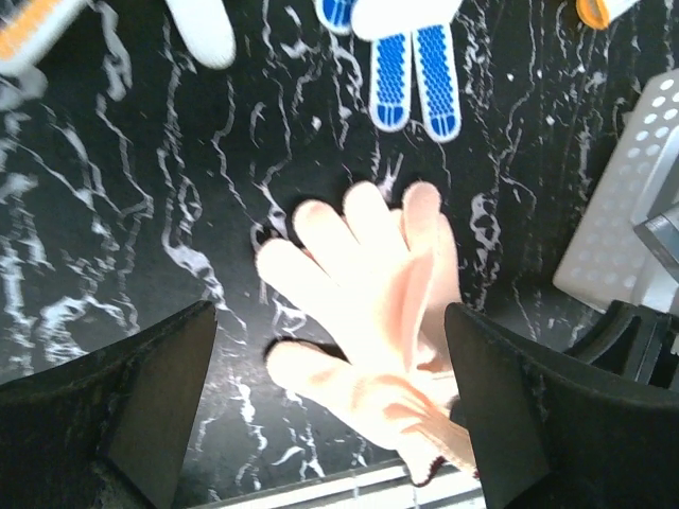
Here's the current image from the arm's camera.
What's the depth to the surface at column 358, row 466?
The depth is 32 cm.
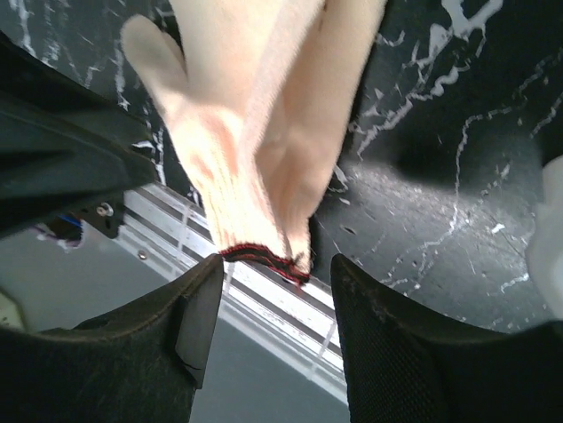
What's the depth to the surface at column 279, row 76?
The depth is 15 cm.
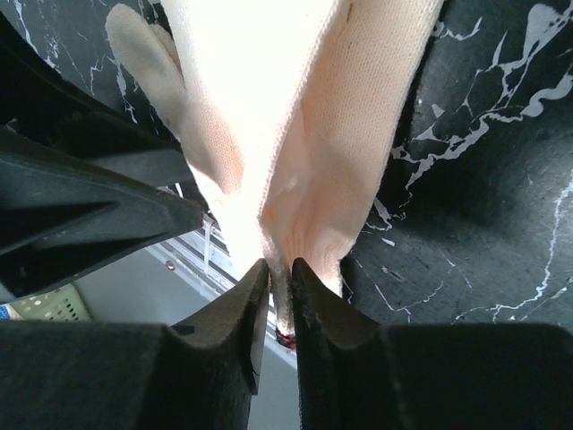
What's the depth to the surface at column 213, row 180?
The depth is 17 cm.
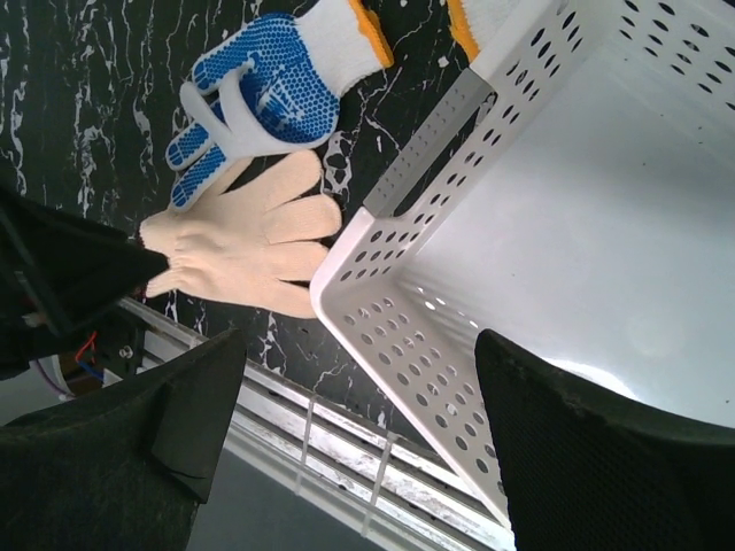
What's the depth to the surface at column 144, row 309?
The depth is 45 cm.
